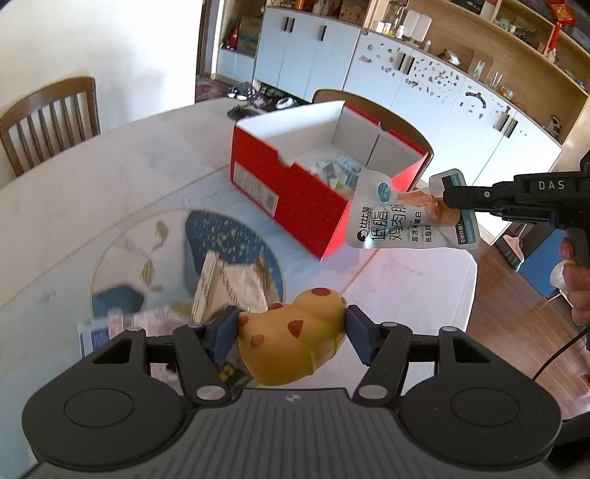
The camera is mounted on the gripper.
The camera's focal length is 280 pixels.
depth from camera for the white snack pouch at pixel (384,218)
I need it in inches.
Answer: In this image, the depth of the white snack pouch at pixel (384,218) is roughly 8.6 in.
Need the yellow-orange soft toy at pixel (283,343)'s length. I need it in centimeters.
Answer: The estimate for the length of the yellow-orange soft toy at pixel (283,343) is 5.7 cm.
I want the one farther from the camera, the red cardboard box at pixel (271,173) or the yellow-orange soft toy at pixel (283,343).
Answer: Between the red cardboard box at pixel (271,173) and the yellow-orange soft toy at pixel (283,343), the greater distance from the camera belongs to the red cardboard box.
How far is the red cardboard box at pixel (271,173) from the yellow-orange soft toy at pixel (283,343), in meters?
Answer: The red cardboard box at pixel (271,173) and the yellow-orange soft toy at pixel (283,343) are 0.281 m apart.
